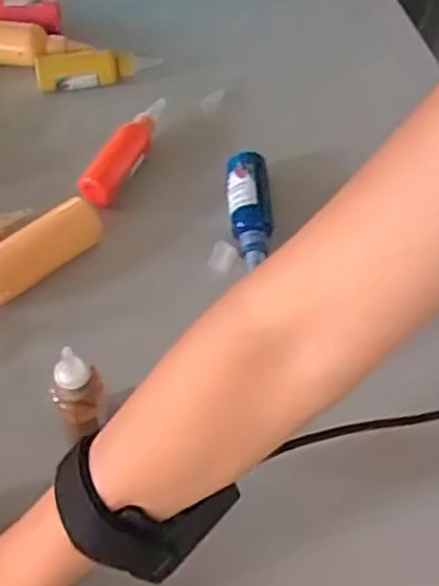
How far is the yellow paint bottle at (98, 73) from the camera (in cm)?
63.6
